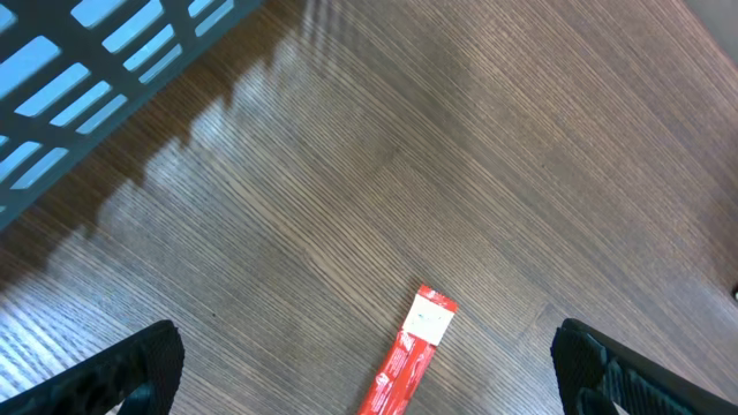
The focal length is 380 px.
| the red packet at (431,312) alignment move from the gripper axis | right: 43mm, then down: 104mm |
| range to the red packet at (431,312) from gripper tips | 169mm |
